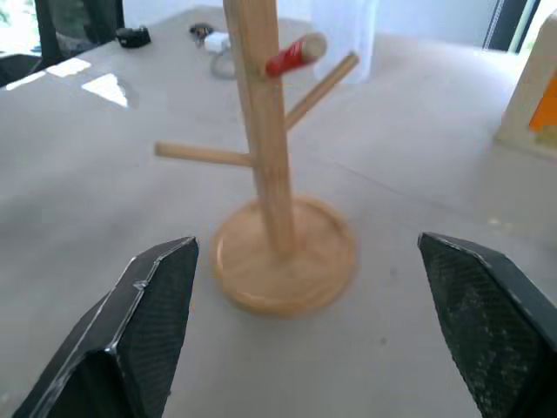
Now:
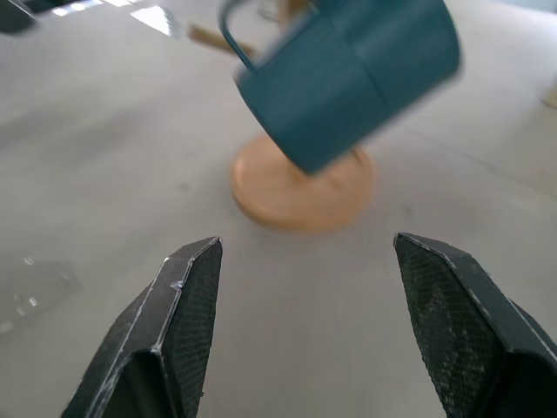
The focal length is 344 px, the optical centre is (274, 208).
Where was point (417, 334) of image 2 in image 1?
on the gripper
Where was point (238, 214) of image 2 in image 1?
[223, 303]
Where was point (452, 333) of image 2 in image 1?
on the gripper
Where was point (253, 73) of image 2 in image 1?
moved
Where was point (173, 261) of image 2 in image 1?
on the gripper
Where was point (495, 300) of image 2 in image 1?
on the gripper
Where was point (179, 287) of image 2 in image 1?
on the gripper
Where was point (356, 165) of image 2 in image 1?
[336, 233]
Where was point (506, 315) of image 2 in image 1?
on the gripper
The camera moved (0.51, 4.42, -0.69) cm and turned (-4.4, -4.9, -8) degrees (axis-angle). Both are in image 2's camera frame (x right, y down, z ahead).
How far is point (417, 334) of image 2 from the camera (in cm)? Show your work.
Same point in image 1: it moves with the camera, so can't triangulate
Depth ≈ 8.7 cm
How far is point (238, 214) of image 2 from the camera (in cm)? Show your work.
Same point in image 1: (223, 303)
Lens distortion: small
Corrected for the turn = (223, 303) rotated by (4.4, 4.9, 8) degrees = (243, 269)
Disparity in y = 269 - 214 = 55 px
Pixels from centre = 269 - 208 = 61 px
Depth = (focal length · move down - pixels from centre · move ahead) / disparity = (344 · 4.42 - 61 · (-0.69)) / 55 = (1520.48 - (-42.09)) / 55 = 1562.57 / 55 = 28.4 cm
